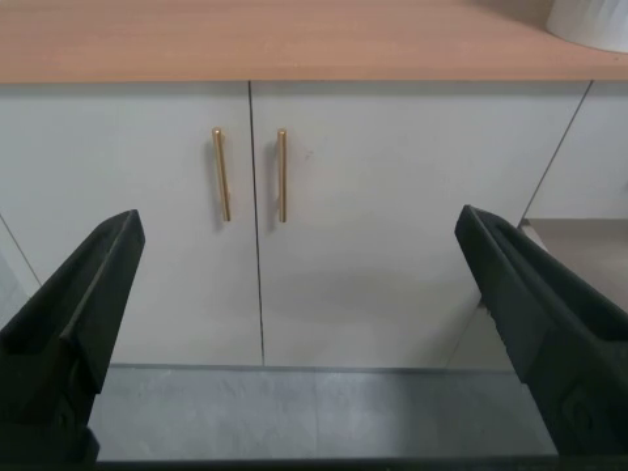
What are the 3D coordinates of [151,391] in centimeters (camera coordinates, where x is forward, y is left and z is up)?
(102.2, 41.3, -39.7)

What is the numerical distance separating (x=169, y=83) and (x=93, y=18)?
0.255 metres

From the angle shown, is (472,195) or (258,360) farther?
(258,360)

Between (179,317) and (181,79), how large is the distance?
1.684 ft

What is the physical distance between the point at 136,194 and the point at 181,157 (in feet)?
0.338

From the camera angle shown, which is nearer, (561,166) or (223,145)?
(223,145)

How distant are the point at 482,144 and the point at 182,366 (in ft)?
2.883

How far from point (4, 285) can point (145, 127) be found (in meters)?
0.439

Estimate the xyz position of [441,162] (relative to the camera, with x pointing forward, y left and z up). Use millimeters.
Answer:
(604, -175, 101)

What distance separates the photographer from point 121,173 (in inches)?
22.85

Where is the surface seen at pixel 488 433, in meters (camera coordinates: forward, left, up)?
(1.022, -0.410, -0.469)

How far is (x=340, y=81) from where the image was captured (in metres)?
0.506

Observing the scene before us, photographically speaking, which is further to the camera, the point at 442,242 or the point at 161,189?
the point at 442,242

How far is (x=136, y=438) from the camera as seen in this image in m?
0.945

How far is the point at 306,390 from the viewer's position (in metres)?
1.058

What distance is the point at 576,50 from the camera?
0.544 metres

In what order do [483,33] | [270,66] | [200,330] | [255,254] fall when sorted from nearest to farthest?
[270,66] → [483,33] → [255,254] → [200,330]

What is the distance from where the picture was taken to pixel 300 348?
938 mm

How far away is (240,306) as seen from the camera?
0.820 m

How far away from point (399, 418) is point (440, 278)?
44.0 centimetres

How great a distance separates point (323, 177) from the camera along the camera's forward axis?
23.96 inches

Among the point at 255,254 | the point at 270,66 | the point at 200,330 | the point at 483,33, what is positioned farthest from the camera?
the point at 200,330

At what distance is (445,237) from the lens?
70.8 cm
